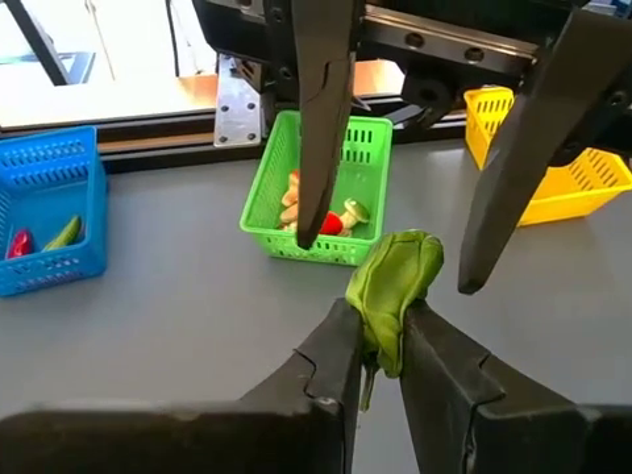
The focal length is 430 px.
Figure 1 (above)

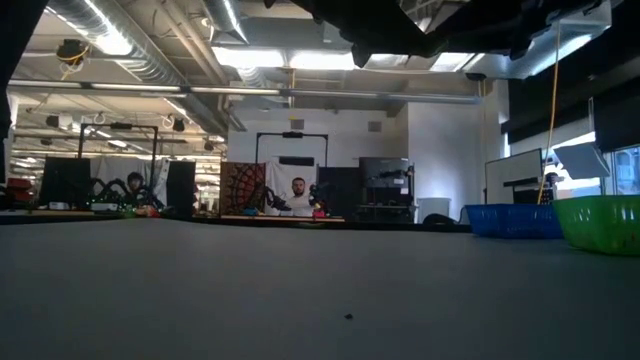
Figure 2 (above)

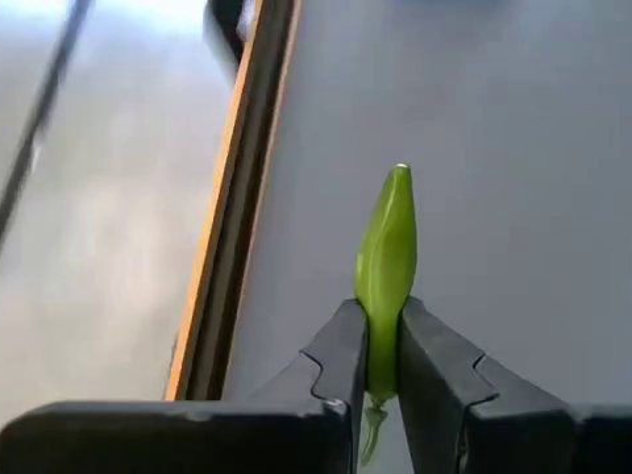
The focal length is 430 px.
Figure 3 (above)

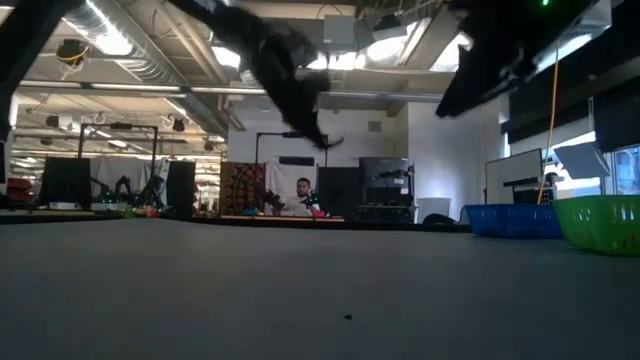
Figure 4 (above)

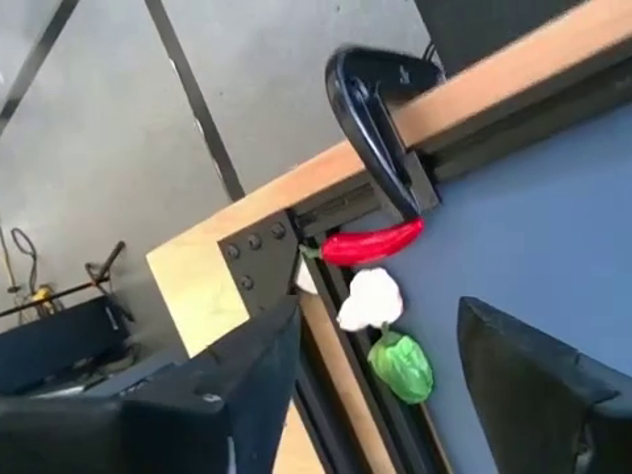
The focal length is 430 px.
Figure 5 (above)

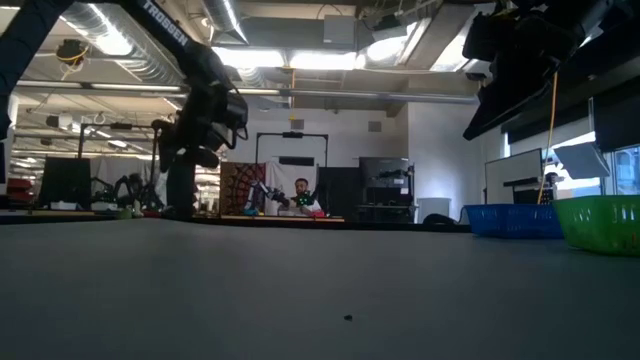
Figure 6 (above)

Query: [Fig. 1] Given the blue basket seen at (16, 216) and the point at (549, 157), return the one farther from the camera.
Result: blue basket seen at (16, 216)
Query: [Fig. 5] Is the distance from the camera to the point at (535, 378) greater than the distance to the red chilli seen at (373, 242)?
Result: no
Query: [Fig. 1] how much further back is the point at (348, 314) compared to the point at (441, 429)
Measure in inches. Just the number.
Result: 1.0
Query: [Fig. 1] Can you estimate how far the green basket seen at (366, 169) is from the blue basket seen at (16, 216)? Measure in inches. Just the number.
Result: 13.7
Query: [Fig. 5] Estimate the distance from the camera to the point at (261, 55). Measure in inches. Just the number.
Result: 48.6
